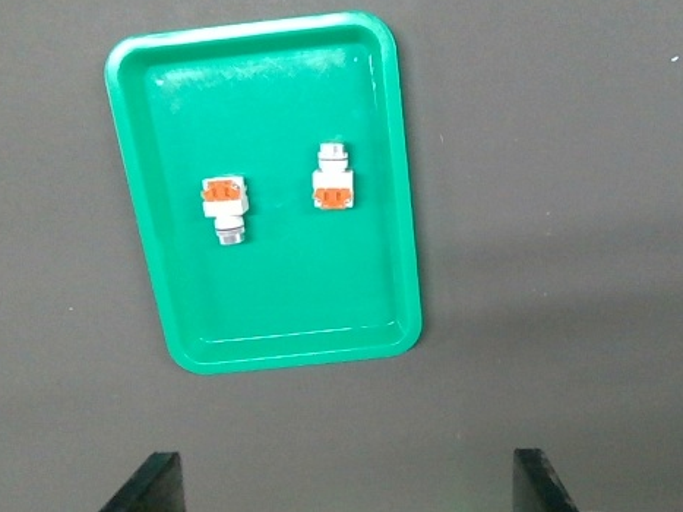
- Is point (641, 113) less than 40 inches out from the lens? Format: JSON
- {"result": true}
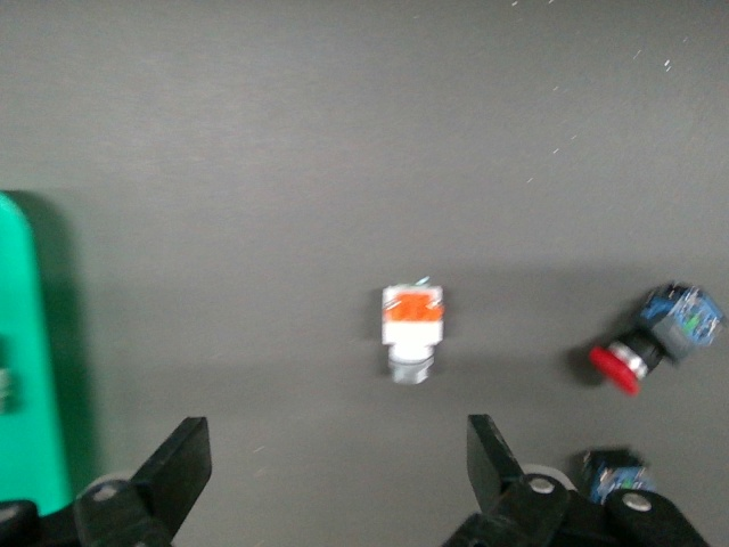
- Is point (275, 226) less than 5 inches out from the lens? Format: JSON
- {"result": false}
